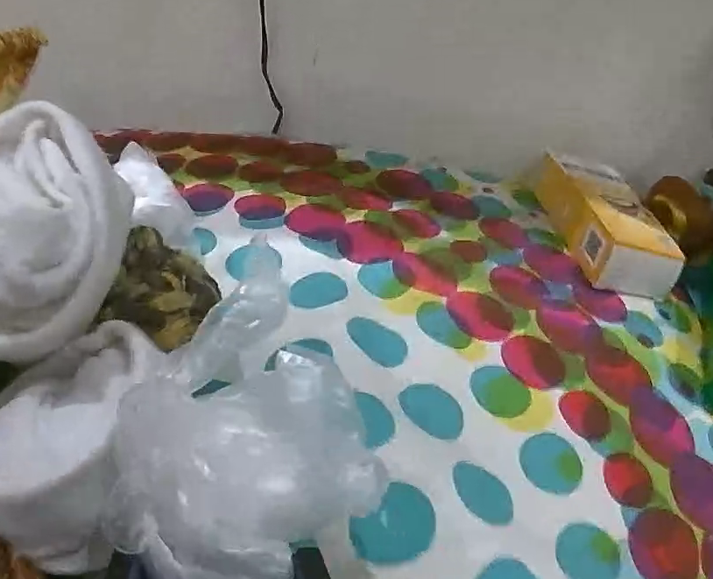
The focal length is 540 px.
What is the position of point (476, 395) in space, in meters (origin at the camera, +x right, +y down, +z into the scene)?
(0.043, 0.036, 0.189)

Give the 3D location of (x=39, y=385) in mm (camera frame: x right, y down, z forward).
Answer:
(-72, 20, 107)

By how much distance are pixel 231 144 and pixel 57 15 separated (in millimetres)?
154

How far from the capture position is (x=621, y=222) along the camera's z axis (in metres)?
0.248

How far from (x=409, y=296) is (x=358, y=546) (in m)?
0.111

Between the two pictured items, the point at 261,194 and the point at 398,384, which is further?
the point at 261,194

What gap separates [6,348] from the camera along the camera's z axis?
98 millimetres

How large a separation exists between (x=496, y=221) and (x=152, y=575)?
0.243 metres

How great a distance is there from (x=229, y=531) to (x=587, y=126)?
301 mm

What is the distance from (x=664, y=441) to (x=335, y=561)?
0.466ft

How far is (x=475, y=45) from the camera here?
0.283 meters

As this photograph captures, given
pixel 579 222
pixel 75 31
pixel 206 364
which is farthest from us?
pixel 75 31

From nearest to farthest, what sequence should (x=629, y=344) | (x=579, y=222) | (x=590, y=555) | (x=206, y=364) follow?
(x=206, y=364) → (x=590, y=555) → (x=629, y=344) → (x=579, y=222)

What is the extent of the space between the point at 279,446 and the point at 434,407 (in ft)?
0.298

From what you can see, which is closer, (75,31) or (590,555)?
(590,555)

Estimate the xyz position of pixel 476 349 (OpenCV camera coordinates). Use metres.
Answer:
(0.047, 0.021, 0.207)

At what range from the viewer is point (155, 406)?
0.105 m

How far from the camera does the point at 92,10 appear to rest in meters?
0.291

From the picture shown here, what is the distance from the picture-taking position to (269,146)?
0.324 meters

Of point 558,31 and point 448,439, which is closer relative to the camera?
point 448,439

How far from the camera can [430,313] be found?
21.9cm

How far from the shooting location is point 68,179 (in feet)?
0.332

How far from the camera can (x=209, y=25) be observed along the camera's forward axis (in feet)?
0.973
